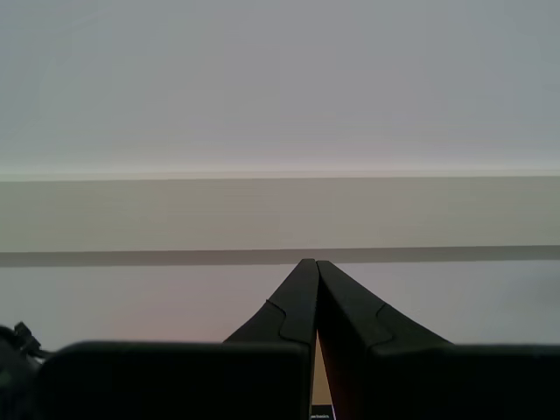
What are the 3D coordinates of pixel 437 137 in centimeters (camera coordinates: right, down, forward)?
(10.6, -4.9, 23.3)

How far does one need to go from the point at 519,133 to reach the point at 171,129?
0.772ft

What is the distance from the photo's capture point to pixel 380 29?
0.227 metres

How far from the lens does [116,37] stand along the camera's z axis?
0.749ft

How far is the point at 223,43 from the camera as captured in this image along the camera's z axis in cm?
22.8

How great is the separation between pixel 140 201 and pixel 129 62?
0.093 metres

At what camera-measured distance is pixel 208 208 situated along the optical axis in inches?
9.15

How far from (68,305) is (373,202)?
22.3cm

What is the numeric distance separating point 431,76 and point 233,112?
0.443 ft

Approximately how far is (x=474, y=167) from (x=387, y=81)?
0.273ft

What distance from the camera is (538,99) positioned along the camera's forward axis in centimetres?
23.1

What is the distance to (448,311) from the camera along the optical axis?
0.783ft

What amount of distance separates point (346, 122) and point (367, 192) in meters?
0.049

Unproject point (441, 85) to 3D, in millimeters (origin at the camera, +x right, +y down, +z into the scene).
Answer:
(109, -83, 230)

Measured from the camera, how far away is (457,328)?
23.9 cm

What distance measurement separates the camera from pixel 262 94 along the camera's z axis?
231 mm

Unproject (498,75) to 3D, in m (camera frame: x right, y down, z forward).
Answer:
(0.147, -0.090, 0.230)

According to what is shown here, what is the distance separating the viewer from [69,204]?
0.763 feet
